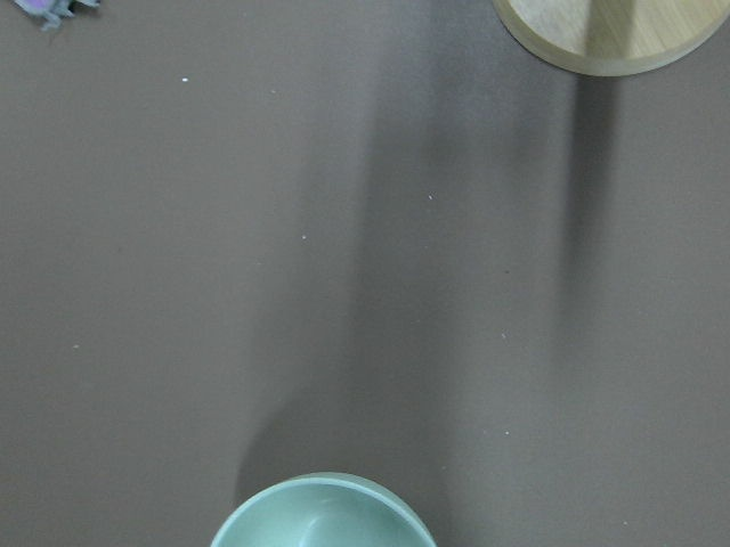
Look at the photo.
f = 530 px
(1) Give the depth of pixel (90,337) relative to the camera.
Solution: About 35.6 centimeters.
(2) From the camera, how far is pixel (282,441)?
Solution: Close to 33.6 centimeters.
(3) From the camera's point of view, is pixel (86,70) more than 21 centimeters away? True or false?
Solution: True
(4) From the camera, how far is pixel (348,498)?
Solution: Estimated at 31.5 centimeters.
